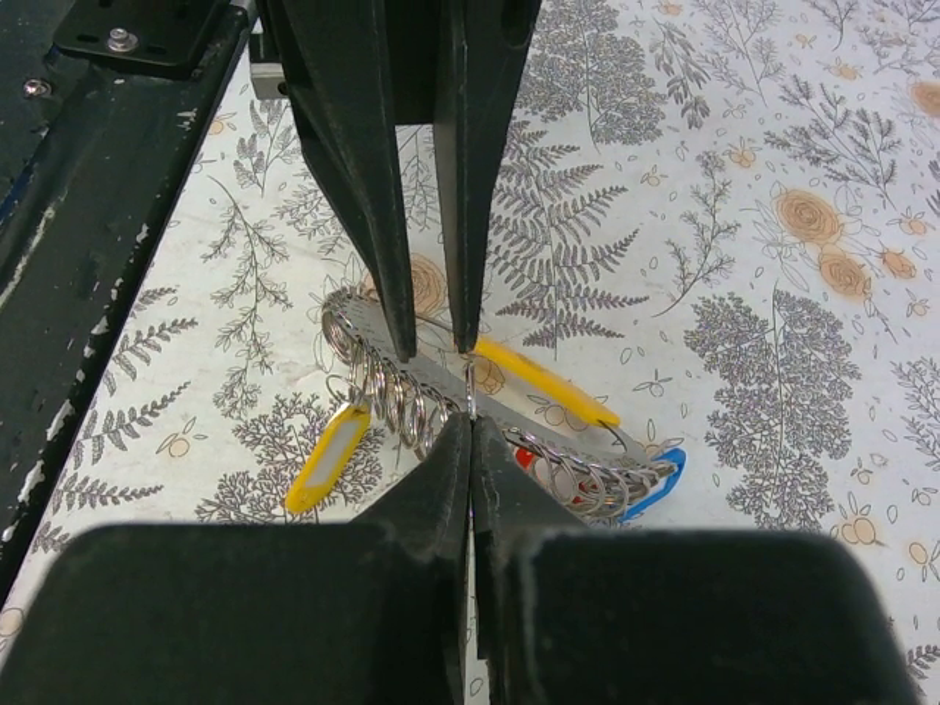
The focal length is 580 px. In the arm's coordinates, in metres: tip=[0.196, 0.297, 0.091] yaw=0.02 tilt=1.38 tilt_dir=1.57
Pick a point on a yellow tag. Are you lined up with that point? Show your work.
Yellow tag: at (344, 432)
Where the gripper would land if lowered straight down: (444, 511)
Error right in the picture ≈ -0.040 m
Error up in the picture ≈ 0.023 m
Picture right, in the arm's axes = (cos(yaw), sin(yaw)) = (cos(0.02), sin(0.02)) = (1.000, 0.020)
Picture up, in the arm's axes = (-sin(yaw), cos(yaw)) = (-0.020, 1.000)
Move = error right × picture right + error up × picture up = -0.040 × (1.000, 0.020) + 0.023 × (-0.020, 1.000) = (-0.040, 0.022) m
Target = tip + move = (0.196, 0.297) + (-0.040, 0.022) = (0.156, 0.319) m
Distance to move = √((-0.040)² + 0.022²) = 0.046 m
Lined up (within 0.02 m)? 0.046 ≥ 0.02, so no
